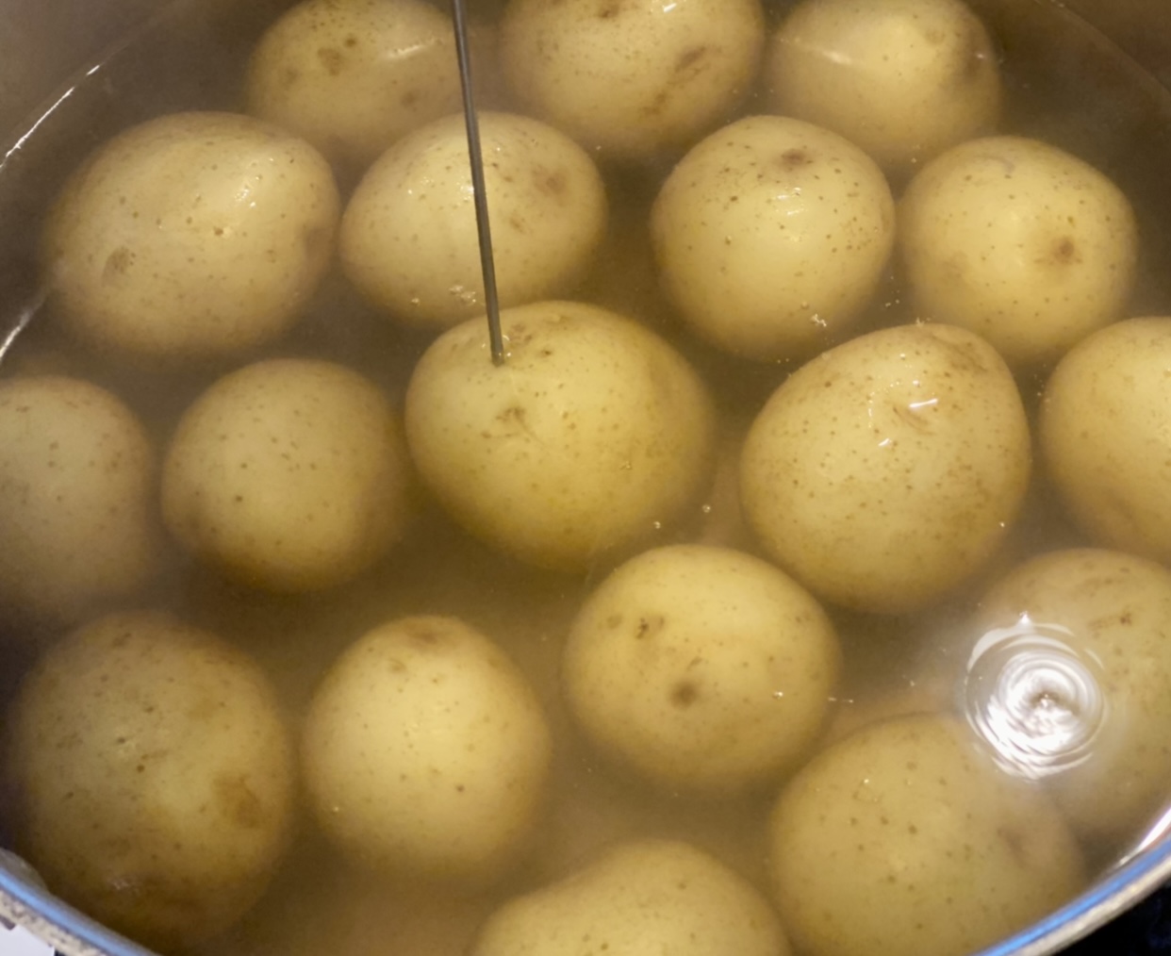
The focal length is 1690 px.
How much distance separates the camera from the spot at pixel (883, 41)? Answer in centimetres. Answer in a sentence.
In this image, the depth of the spot at pixel (883, 41) is roughly 39.0cm.
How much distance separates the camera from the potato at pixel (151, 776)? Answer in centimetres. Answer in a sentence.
In this image, the depth of the potato at pixel (151, 776) is roughly 30.9cm.
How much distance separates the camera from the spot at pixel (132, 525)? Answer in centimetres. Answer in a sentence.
In this image, the depth of the spot at pixel (132, 525) is roughly 34.4cm.
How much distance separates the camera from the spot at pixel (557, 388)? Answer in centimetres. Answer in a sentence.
In this image, the depth of the spot at pixel (557, 388) is roughly 33.3cm.
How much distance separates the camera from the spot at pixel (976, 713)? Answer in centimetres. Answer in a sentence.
In this image, the depth of the spot at pixel (976, 713) is roughly 32.5cm.
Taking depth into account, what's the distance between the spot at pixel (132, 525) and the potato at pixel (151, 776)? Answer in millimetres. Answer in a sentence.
The straight-line distance between the spot at pixel (132, 525) and the potato at pixel (151, 776) is 58mm.
